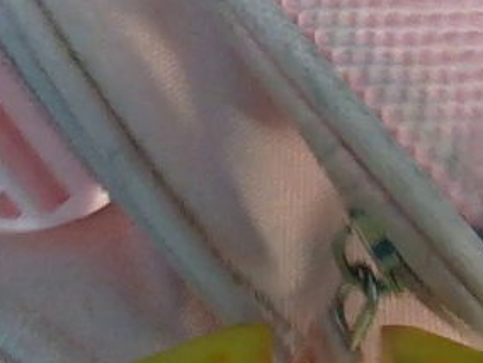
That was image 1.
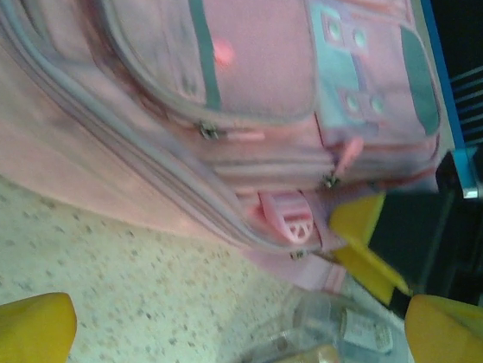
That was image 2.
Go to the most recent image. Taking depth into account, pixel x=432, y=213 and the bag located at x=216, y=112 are 13 centimeters apart.
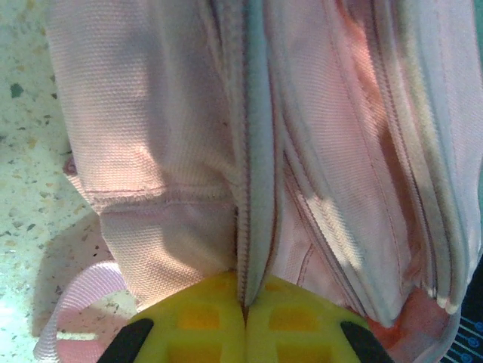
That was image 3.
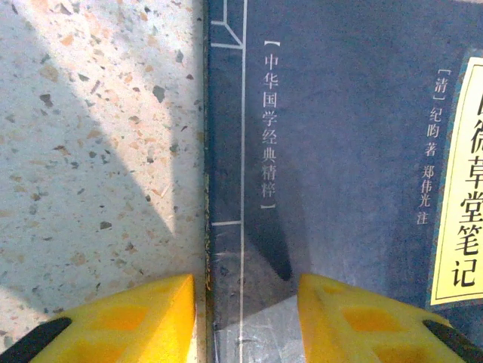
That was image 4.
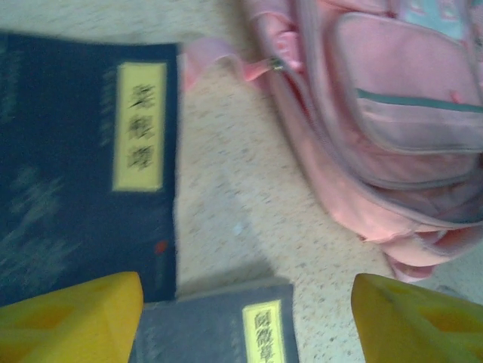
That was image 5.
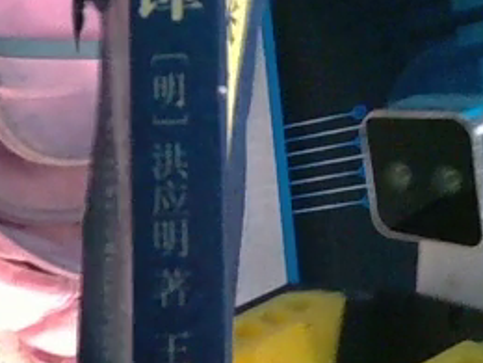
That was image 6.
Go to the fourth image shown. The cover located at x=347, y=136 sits 9 centimeters from the camera.
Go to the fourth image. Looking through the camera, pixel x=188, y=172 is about 9 centimeters away.
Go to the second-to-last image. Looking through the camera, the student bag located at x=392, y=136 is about 26 centimeters away.
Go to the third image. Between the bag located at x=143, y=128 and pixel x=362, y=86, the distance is 7 centimeters.
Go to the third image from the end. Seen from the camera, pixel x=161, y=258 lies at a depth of 9 centimeters.
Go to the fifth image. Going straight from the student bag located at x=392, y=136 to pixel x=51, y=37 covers 28 centimeters.
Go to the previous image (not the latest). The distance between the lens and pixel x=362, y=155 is 27 centimeters.
